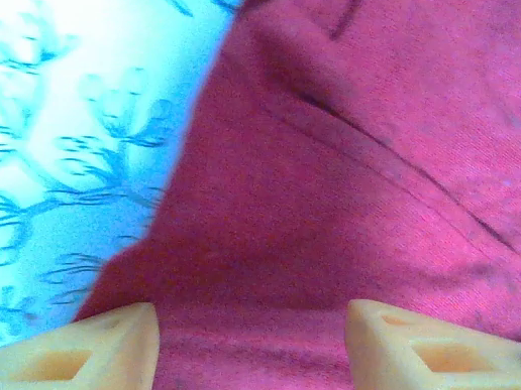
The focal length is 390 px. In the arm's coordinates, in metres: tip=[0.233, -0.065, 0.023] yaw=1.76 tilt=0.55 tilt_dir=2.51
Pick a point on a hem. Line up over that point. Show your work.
Hem: at (392, 149)
Going straight down, the gripper lands at: (239, 307)
Error right in the picture ~ 0.040 m
Error up in the picture ~ 0.040 m
Picture right, in the arm's axes = (cos(yaw), sin(yaw)) = (cos(1.76), sin(1.76)) = (-0.188, 0.982)
Picture up, in the arm's axes = (-sin(yaw), cos(yaw)) = (-0.982, -0.188)
Move = error right * picture right + error up * picture up = 0.040 * (-0.188, 0.982) + 0.040 * (-0.982, -0.188) = (-0.047, 0.032) m
Goal = tip + move = (0.233, -0.065) + (-0.047, 0.032) = (0.186, -0.033) m
Distance to move = sqrt((-0.047)**2 + 0.032**2) = 0.057 m
Lined up to begin with (within 0.02 m)? 0.057 >= 0.02, so no
